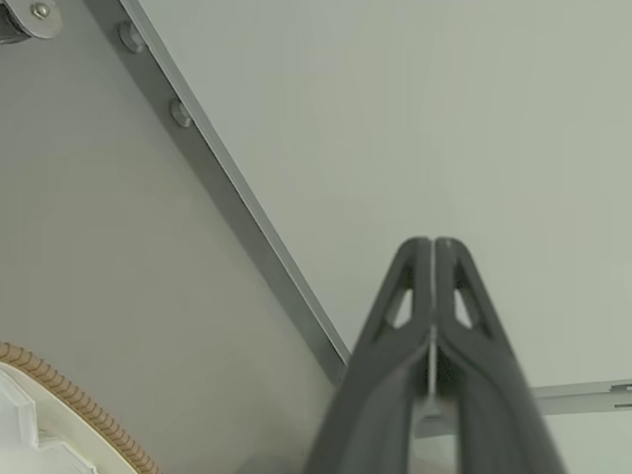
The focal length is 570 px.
Question: Tell me: point [274, 165] or point [59, 306], which is nearer the camera?
Answer: point [59, 306]

Question: So how far away from us is point [280, 219] in this picture?
Answer: Its depth is about 30.2 in.

Question: Does point [208, 331] lie beyond 14 in of the camera? Return a boolean.
Answer: True

Question: How far from point [280, 219] is point [274, 165]?
Answer: Around 3.2 in, point to point.

Question: distance camera point [335, 76]
Answer: Point [335, 76] sits about 24.2 in away.

